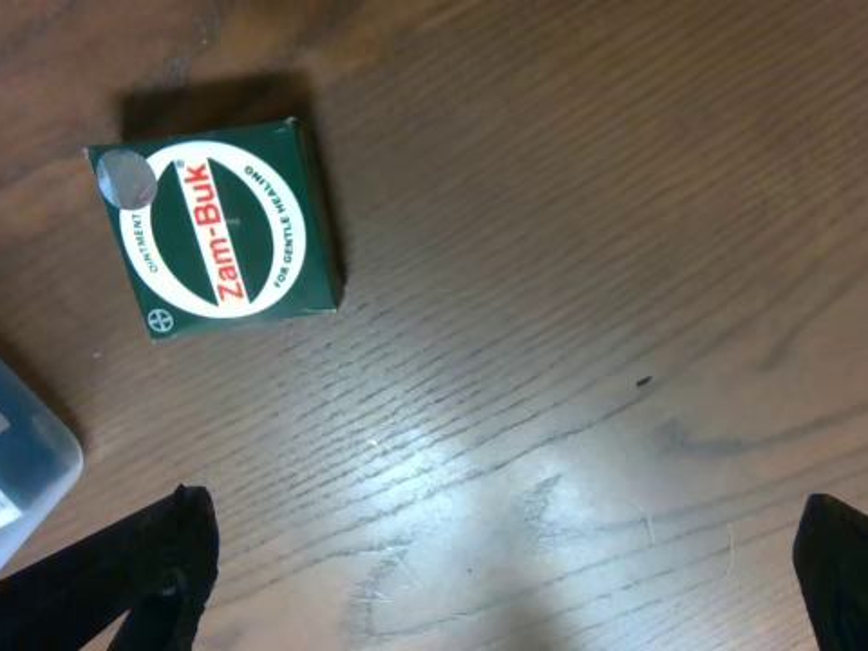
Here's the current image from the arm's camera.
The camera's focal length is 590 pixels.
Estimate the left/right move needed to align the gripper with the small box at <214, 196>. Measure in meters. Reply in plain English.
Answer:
Measured sideways from the fingers, the position of the small box at <214, 196> is 0.09 m left.
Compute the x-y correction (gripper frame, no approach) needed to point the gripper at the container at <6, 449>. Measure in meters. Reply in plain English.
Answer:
To line the gripper up with the container at <6, 449> in its own frame, it should move 0.17 m left and 0.05 m down.
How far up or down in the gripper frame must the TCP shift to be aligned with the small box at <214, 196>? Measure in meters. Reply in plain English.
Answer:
For the arm to point straight at the small box at <214, 196>, its up/down shift in the end effector's frame is 0.03 m up.
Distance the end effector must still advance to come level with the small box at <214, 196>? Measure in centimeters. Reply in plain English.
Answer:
In the gripper's forward direction, the gap from the tips to the small box at <214, 196> measures 10 cm.
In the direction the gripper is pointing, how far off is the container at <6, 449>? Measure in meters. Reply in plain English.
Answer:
To be level with the container at <6, 449>, the gripper must still advance 0.09 m.
